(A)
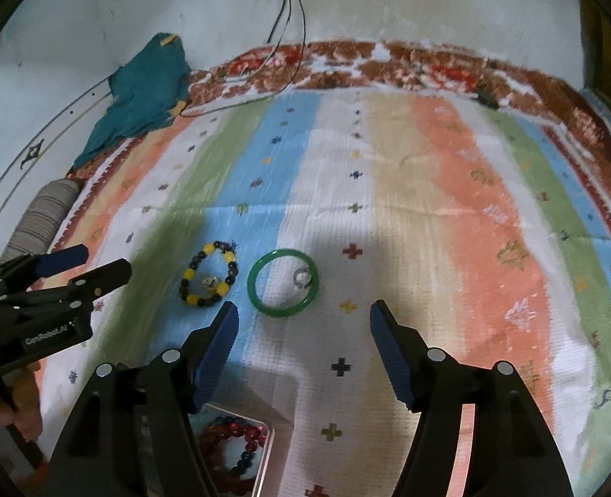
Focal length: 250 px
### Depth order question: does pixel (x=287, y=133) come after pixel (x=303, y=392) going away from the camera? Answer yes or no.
yes

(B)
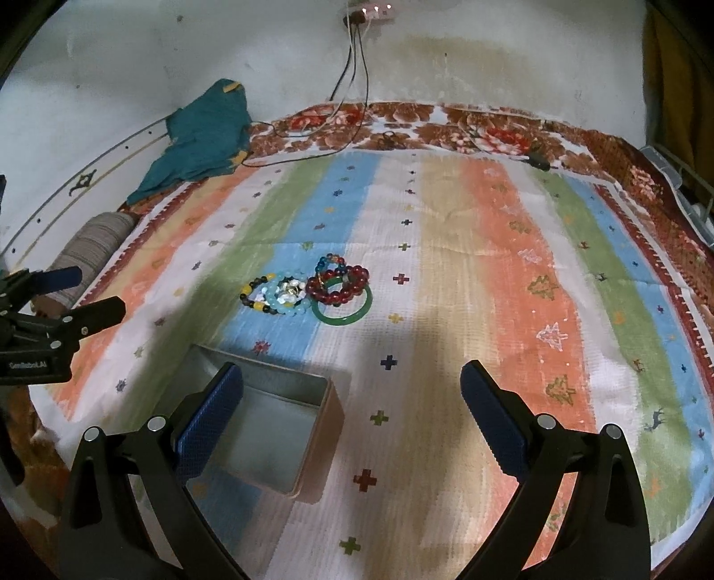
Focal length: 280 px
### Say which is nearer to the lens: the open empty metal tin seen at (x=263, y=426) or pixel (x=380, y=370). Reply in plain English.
The open empty metal tin seen at (x=263, y=426) and pixel (x=380, y=370) differ in depth, and the closer of them is the open empty metal tin seen at (x=263, y=426).

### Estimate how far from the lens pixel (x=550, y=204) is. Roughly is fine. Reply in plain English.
Pixel (x=550, y=204) appears at a camera distance of 43 cm.

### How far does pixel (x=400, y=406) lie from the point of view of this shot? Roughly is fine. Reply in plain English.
The z-distance from the camera to pixel (x=400, y=406) is 23 cm.

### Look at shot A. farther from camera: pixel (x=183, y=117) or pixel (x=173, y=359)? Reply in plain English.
Between pixel (x=183, y=117) and pixel (x=173, y=359), the more distant from the lens is pixel (x=183, y=117).

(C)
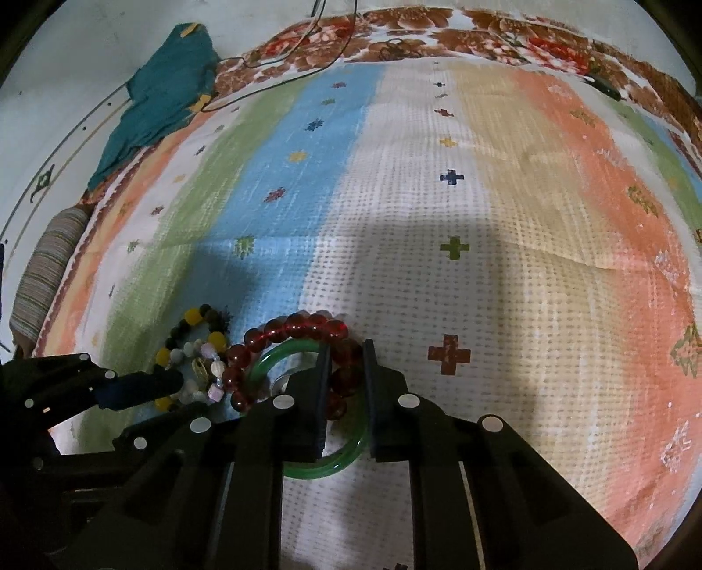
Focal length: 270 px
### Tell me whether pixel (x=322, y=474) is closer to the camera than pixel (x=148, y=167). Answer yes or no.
yes

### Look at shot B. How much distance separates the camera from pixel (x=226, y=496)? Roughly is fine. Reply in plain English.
In camera coordinates, pixel (x=226, y=496) has a depth of 17 cm.

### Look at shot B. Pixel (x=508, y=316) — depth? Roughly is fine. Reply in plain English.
Looking through the camera, pixel (x=508, y=316) is about 28 cm away.

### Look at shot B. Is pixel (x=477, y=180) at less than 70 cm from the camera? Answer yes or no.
yes

